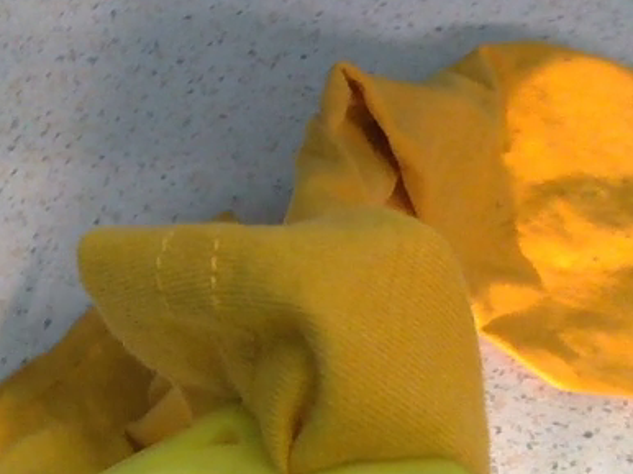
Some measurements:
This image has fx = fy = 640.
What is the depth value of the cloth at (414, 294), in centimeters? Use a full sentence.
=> The cloth at (414, 294) appears at a camera distance of 8.0 cm.
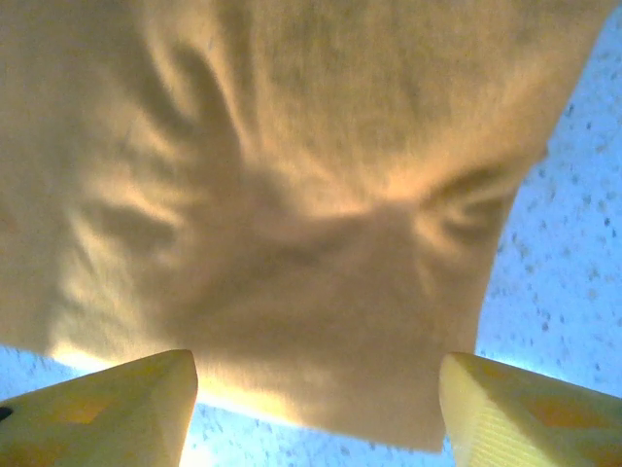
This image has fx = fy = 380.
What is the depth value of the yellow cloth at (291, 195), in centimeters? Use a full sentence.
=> The yellow cloth at (291, 195) appears at a camera distance of 13.1 cm.
